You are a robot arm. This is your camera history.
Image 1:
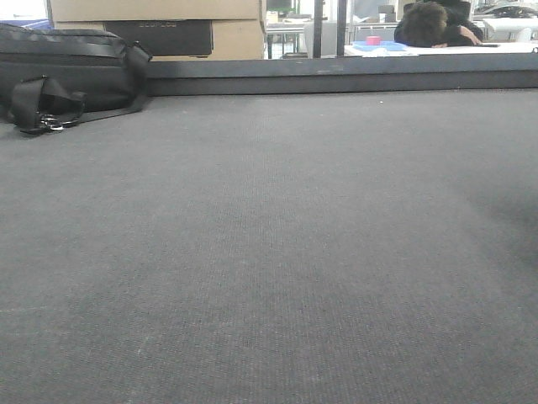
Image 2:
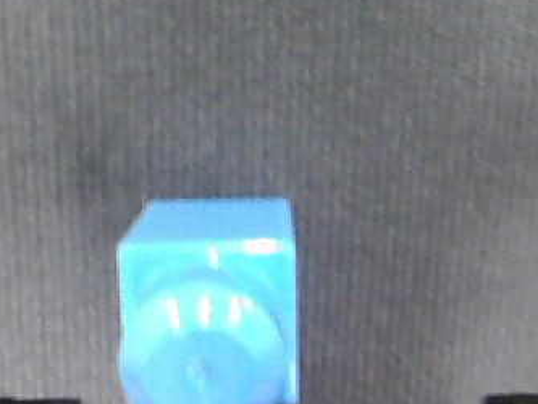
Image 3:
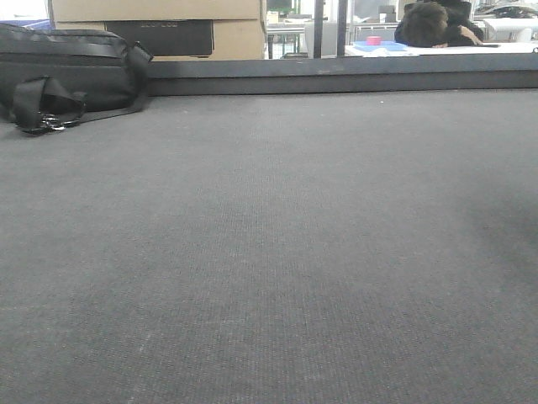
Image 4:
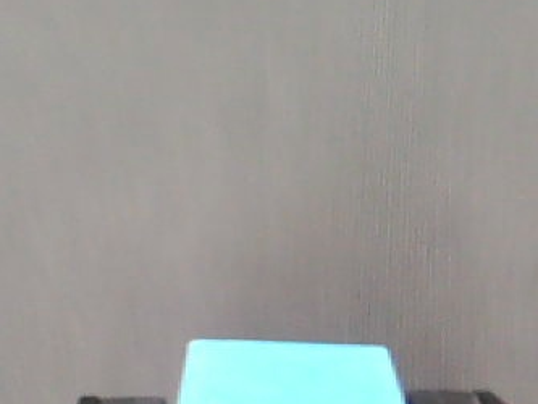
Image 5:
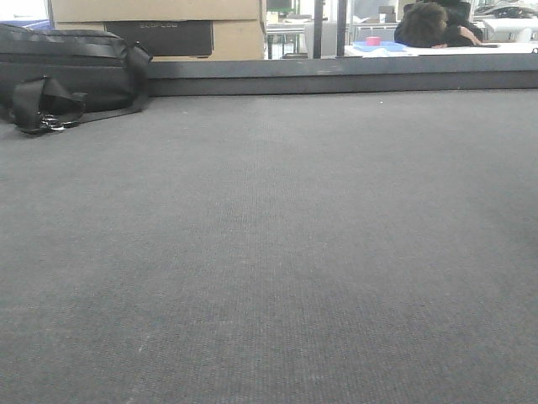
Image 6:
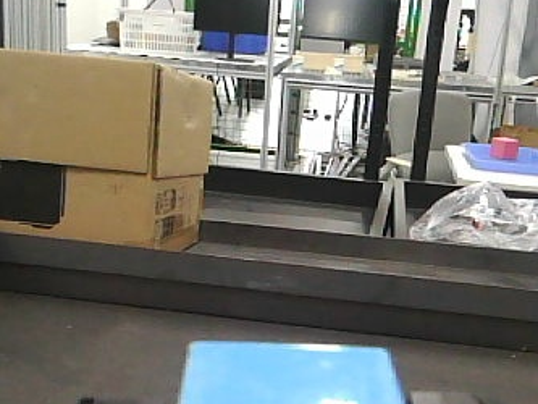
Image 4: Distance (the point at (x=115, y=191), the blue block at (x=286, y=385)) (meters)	0.272
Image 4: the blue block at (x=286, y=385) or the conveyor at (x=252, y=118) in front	blue block
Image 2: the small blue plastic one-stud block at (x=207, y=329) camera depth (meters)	0.120
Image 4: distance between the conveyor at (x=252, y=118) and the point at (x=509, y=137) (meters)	0.118
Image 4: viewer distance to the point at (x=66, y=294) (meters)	0.332
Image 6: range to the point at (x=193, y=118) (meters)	1.043
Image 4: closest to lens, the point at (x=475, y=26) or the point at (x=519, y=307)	point at (x=519, y=307)
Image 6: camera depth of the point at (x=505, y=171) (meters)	2.003
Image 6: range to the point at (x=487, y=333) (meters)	0.883
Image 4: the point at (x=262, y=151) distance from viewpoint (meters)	0.368
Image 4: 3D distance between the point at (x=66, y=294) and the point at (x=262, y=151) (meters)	0.108
